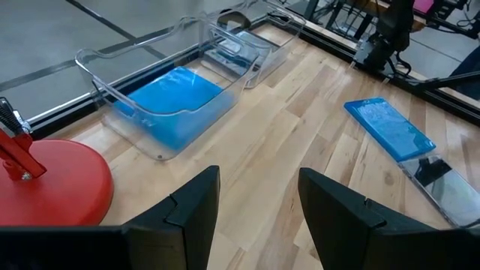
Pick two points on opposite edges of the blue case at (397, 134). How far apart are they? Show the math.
Physical span: about 17.4 cm
Endpoints: (362, 100), (418, 155)
Apparent span = sqrt((418 - 362)^2 + (155 - 100)^2) = 78 px
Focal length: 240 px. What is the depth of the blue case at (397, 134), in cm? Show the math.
Distance = focal length * physical span / apparent span = 240 * 17.4 / 78 = 53.5 cm
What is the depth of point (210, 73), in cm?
54.2
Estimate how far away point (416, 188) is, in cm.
45.3
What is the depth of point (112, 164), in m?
0.340
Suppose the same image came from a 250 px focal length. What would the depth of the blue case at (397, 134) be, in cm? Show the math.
Distance = focal length * physical span / apparent span = 250 * 17.4 / 78 = 55.8 cm
